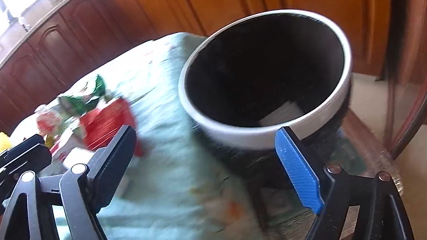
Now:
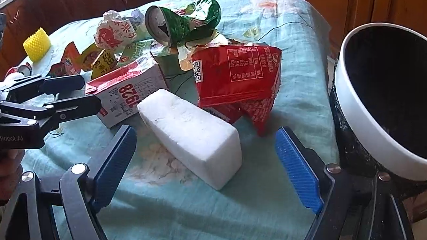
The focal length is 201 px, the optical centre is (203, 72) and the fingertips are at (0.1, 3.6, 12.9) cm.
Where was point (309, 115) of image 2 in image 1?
[167, 131]
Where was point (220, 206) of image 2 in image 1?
[122, 207]
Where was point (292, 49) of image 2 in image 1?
[158, 85]
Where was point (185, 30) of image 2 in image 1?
[82, 105]
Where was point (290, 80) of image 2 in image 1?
[153, 112]
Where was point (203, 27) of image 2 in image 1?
[93, 99]
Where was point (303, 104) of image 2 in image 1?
[161, 125]
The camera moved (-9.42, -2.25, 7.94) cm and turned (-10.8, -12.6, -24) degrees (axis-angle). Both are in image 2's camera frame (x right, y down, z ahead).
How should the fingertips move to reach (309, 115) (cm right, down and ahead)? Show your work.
In image 1: (167, 131)
Lens distortion: too large to triangulate
Estimated depth ≈ 14.6 cm
Right of the camera ≈ 8.7 cm
Down from the camera ≈ 3.5 cm
Offset = (right, down, depth) - fingertips = (8.7, 3.5, 14.6) - (0.1, 3.6, 12.9) = (8.6, -0.1, 1.7) cm
Between the fingers? no
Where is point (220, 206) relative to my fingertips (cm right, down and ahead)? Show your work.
In image 1: (122, 207)
Lens distortion: significant, but it mostly cancels in the depth
Corrected for the turn = (122, 207) rotated by (10.8, 12.6, 24) degrees = (141, 123)
Shift in y = 123 - 206 = -83 px
Pixels from centre = 123 - 72 = 51 px
Depth = (focal length · move down - pixels from centre · move ahead) / shift = (201 · (-2.25) - 51 · 7.94) / (-83) = (-452.25 - 404.94) / (-83) = -857.19 / (-83) = 10.3 cm
Right of the camera ≈ 1.0 cm
Down from the camera ≈ 8.2 cm
Offset = (right, down, depth) - fingertips = (1.0, 8.2, 10.3) - (0.1, 3.6, 12.9) = (0.9, 4.6, -2.6) cm
Between the fingers? no
